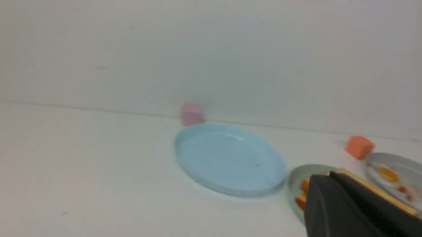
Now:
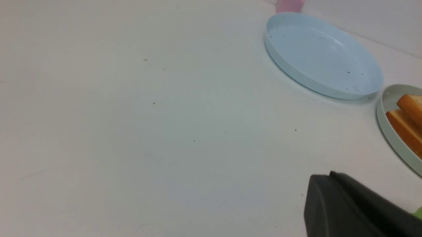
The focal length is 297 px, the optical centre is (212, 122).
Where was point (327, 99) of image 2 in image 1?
[243, 200]
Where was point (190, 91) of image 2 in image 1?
out of view
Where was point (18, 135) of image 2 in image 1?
out of view
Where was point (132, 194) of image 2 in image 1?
out of view
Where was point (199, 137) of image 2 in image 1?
out of view
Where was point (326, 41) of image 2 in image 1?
[232, 140]
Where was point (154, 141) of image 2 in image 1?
out of view
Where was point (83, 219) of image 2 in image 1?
out of view
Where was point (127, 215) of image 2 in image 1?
out of view
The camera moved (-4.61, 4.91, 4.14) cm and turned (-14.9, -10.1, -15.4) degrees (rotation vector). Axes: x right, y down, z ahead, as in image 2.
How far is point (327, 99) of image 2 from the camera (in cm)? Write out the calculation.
In image 1: (243, 200)
Lens distortion: small
Corrected for the turn = (243, 200) rotated by (14.9, 10.1, 15.4) degrees = (283, 135)
Shift in x = 283 − 327 = -44 px
Pixels from centre = 283 − 212 = 71 px
Depth = (focal length × move right − pixels from centre × move ahead) / shift = (297 × (-4.61) − 71 × 4.14) / (-44) = (-1369.17 − 293.94) / (-44) = -1663.11 / (-44) = 37.8 cm
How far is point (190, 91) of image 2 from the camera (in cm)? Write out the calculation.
In image 1: out of view, so can't triangulate
Depth ≈ 31.8 cm
